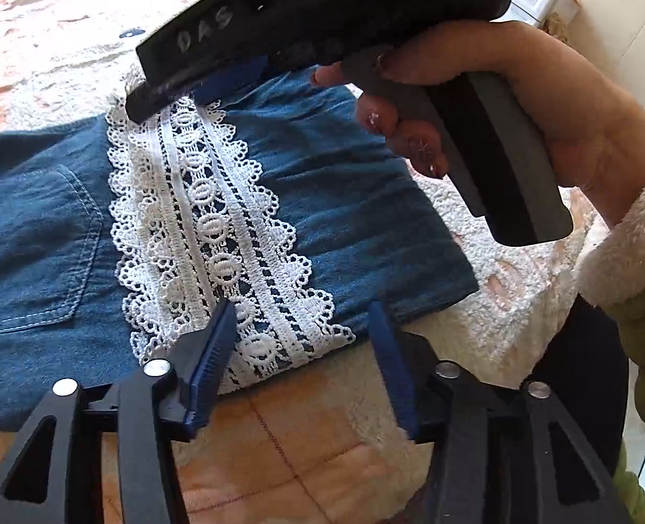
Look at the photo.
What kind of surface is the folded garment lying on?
A soft, peach-and-white fabric cover

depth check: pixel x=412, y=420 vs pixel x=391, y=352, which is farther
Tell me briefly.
Farther: pixel x=391, y=352

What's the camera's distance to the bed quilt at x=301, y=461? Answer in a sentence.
The camera is 0.138 metres from the bed quilt at x=301, y=461.

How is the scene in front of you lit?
Brightly, with the top left looking washed out

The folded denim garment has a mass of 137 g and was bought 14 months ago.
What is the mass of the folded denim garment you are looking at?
137 g

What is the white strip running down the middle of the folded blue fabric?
It is a band of white lace trim with scalloped edges.

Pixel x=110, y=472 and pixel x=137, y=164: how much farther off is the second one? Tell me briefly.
0.056 metres, approximately.

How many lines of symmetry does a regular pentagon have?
A regular pentagon has five lines of symmetry.

